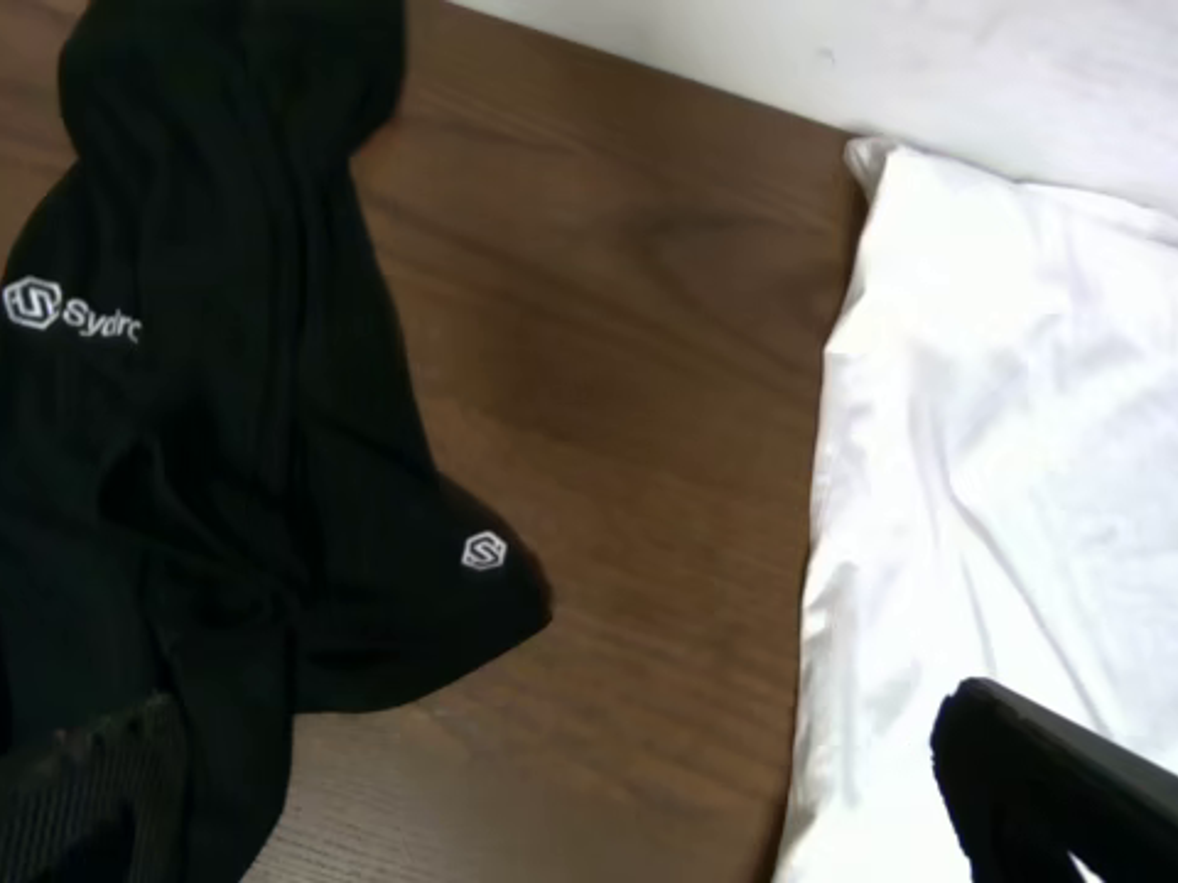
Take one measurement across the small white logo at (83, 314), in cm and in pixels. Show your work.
Actual size ≈ 6.1 cm
Edges: (2, 295), (140, 329)
Apparent size = sqrt((140 - 2)^2 + (329 - 295)^2) = 142 px
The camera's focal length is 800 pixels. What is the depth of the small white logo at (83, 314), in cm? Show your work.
Depth = focal length * actual size / apparent size = 800 * 6.1 / 142 = 34.4 cm
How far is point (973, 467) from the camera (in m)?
0.388
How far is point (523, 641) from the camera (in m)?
0.344
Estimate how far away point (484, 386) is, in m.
0.371
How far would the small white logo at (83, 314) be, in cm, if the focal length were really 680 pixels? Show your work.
Depth = focal length * actual size / apparent size = 680 * 6.1 / 142 = 29.2 cm
